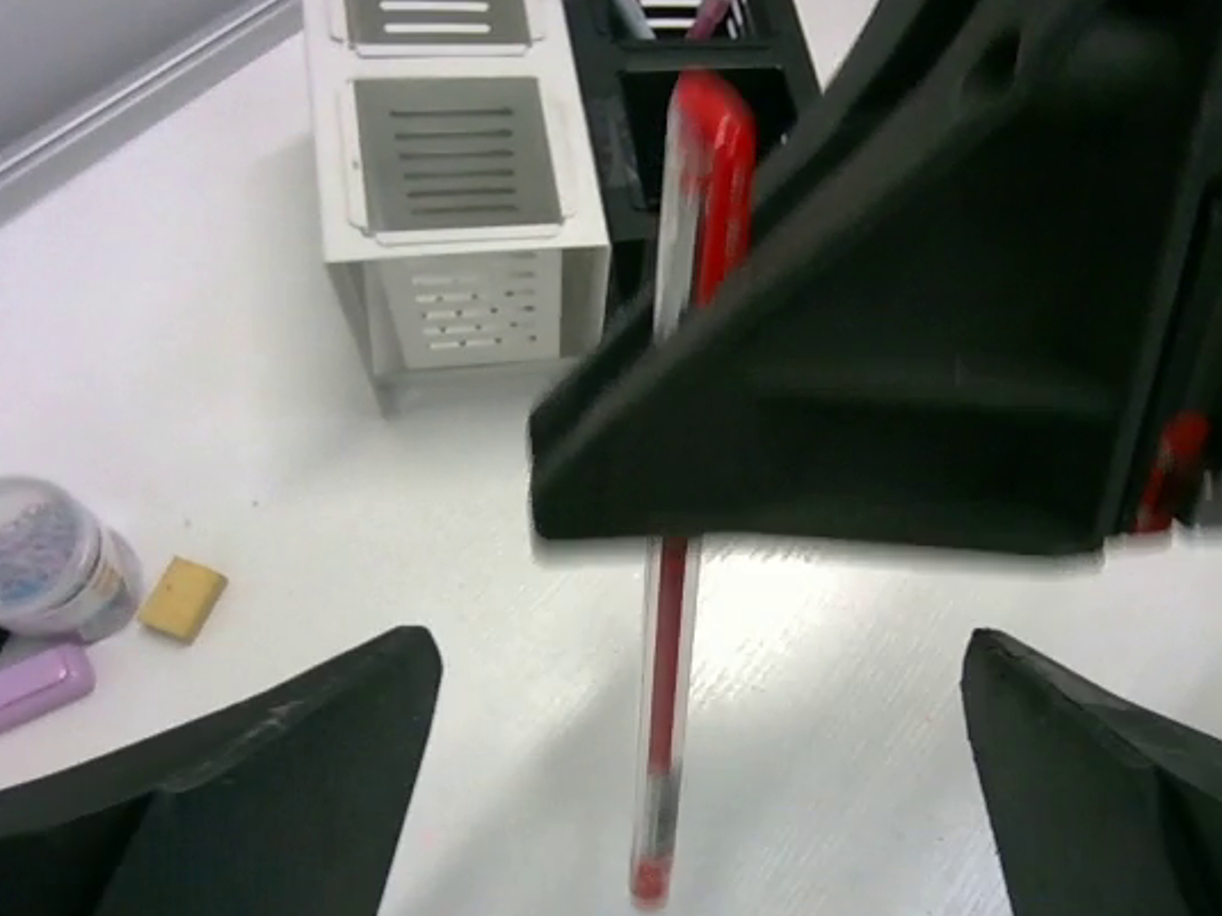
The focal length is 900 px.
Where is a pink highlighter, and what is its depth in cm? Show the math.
Location: (51, 679)
Endpoints: (26, 659), (48, 712)
Size in pixels = √((48 − 26)² + (712 − 659)²) = 57 px
Real size ≈ 2.4 cm
Depth = focal length × real size ÷ size in pixels = 900 × 2.4 ÷ 57 = 37.9 cm
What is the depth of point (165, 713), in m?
0.38
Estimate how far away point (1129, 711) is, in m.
0.10
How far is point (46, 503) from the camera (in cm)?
35.6
